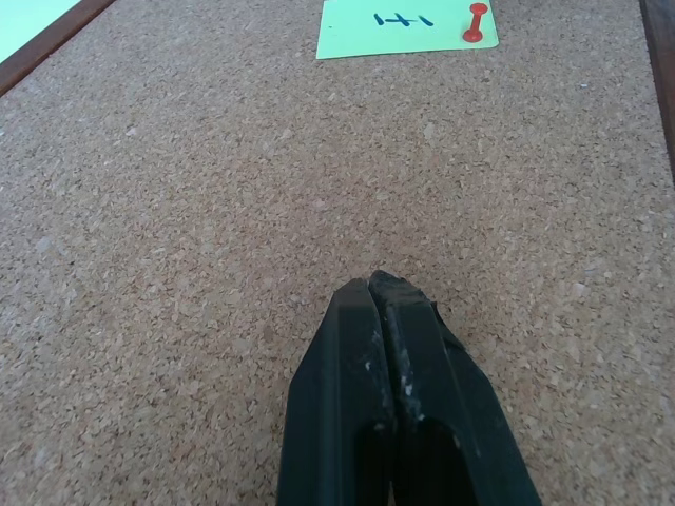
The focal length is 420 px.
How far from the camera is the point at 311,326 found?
10.4 cm

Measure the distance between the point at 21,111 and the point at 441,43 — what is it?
0.591 feet

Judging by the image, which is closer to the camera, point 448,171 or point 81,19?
point 448,171

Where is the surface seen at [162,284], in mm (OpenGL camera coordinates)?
(-49, -8, -116)

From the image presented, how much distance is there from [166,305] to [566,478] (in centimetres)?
10.1

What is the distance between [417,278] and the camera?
0.354 feet

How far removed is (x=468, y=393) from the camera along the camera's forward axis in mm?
65

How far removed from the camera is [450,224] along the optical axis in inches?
4.59

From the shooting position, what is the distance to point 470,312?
0.101 metres

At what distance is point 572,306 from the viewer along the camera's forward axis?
0.099 meters

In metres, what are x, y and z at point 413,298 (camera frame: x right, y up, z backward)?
(0.015, -0.009, -0.083)

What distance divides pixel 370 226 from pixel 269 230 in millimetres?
30

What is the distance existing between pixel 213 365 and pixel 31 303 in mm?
62

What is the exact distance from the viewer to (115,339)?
0.108m

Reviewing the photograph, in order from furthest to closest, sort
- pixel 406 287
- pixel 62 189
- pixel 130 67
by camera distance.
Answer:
1. pixel 130 67
2. pixel 62 189
3. pixel 406 287

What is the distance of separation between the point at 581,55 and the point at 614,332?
0.376 feet

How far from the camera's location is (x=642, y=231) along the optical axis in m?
0.108

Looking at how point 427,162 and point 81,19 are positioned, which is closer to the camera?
point 427,162

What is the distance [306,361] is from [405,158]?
80 mm

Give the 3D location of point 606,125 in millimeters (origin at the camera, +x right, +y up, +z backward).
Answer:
(87, 42, -131)

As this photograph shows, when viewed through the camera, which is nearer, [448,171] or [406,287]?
[406,287]

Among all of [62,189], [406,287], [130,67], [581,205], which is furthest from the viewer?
[130,67]

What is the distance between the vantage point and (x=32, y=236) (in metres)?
0.133
